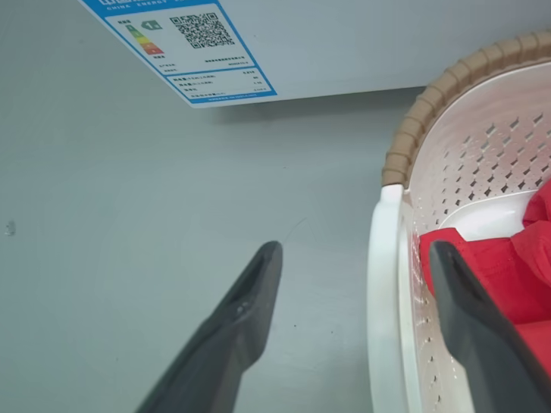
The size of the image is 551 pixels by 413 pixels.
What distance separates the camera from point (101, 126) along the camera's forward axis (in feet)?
1.25

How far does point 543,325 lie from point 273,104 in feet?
0.89

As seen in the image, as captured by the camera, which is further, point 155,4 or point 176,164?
point 176,164

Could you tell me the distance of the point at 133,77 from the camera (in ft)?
1.28

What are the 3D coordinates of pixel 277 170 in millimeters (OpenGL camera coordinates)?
(3, 30, -322)

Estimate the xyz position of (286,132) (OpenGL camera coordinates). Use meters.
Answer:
(0.010, 0.063, -0.331)

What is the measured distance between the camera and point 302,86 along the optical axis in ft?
0.93

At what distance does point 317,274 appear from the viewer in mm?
284

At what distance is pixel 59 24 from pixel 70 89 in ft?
0.28

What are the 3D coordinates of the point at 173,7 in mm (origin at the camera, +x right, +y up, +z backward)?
(-53, 107, -223)

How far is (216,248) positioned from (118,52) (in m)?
0.23

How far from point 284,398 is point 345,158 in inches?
7.57

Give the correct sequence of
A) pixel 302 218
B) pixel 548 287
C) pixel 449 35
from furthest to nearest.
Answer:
pixel 302 218 → pixel 449 35 → pixel 548 287

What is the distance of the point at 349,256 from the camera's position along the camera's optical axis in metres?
0.28

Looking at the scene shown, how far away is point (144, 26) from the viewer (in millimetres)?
237

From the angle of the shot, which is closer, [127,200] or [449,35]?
[449,35]

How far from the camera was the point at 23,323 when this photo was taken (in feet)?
1.11

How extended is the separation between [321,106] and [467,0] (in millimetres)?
152

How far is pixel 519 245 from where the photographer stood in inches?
7.67

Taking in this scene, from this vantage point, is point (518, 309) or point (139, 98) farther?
point (139, 98)

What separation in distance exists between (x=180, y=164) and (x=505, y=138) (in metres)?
0.26

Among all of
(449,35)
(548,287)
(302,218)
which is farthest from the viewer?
(302,218)

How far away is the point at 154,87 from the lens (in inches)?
14.97
